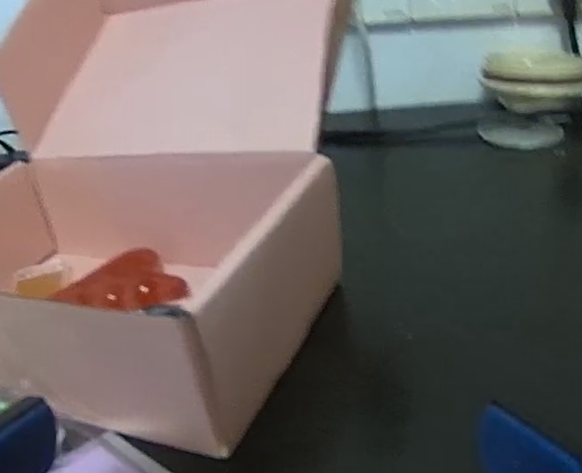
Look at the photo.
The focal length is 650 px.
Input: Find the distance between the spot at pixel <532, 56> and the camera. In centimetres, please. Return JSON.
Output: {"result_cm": 46.3}
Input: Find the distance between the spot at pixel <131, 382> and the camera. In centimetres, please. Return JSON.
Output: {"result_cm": 19.5}
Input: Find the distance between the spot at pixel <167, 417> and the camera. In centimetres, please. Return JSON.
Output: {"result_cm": 19.8}
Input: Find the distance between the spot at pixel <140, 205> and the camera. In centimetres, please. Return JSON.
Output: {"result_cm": 31.6}
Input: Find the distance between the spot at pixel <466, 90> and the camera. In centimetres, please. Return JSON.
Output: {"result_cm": 51.4}
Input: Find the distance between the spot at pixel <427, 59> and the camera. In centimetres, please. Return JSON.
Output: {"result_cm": 51.0}
